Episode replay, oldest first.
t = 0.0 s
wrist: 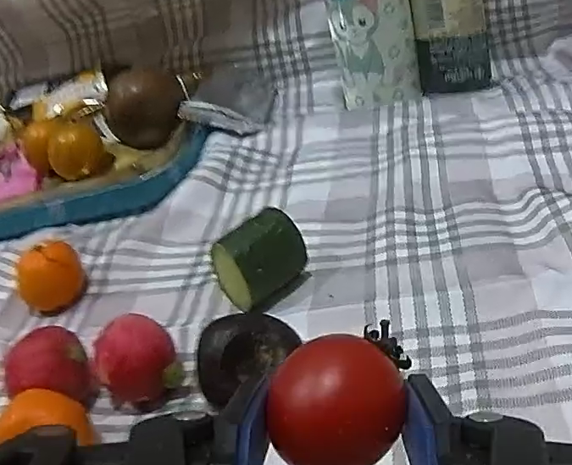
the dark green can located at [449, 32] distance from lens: 44cm
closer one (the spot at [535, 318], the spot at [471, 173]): The spot at [535, 318]
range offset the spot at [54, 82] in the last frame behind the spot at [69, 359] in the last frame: 32cm
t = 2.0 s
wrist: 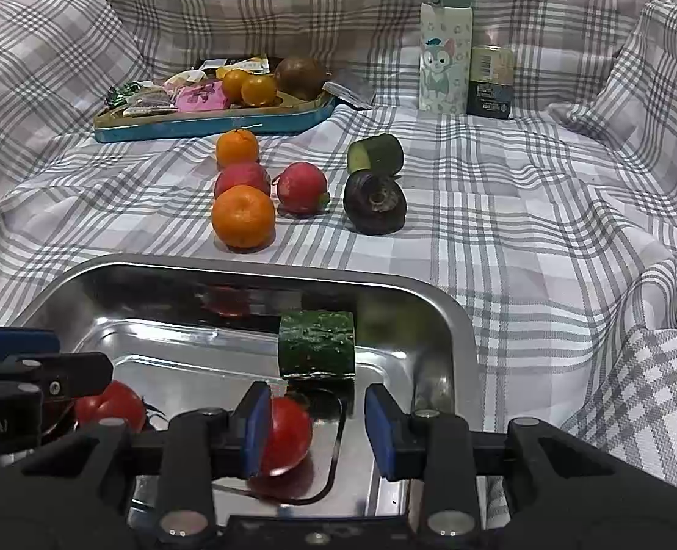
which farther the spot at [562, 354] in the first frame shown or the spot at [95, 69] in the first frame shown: The spot at [95, 69] in the first frame shown
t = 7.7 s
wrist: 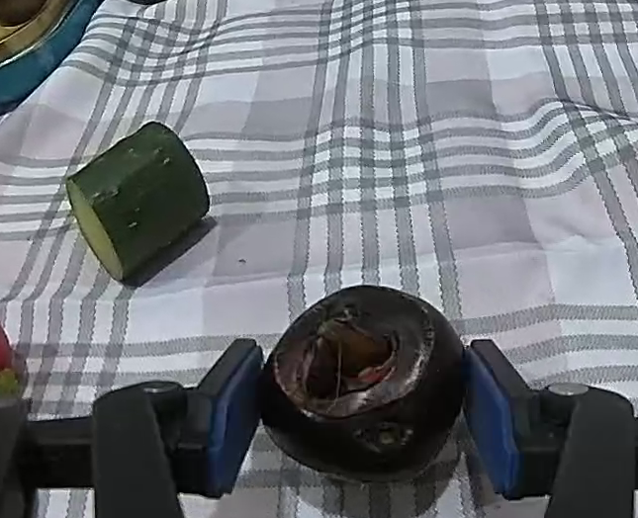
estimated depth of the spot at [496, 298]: 20cm
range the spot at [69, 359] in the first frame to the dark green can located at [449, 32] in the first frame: 35cm
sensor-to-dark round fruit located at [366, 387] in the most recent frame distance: 13cm
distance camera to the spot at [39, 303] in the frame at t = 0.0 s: 33cm
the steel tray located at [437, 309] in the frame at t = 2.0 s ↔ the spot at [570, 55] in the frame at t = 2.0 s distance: 45cm
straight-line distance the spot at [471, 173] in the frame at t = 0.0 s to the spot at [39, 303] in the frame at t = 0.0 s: 26cm
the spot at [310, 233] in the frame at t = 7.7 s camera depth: 23cm
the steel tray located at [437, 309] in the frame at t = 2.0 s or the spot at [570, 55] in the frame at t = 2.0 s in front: The steel tray located at [437, 309] in the frame at t = 2.0 s
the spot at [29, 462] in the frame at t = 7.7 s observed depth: 9cm
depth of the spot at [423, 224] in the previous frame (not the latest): 32cm
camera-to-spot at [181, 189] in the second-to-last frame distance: 37cm
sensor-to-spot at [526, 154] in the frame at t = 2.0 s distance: 43cm
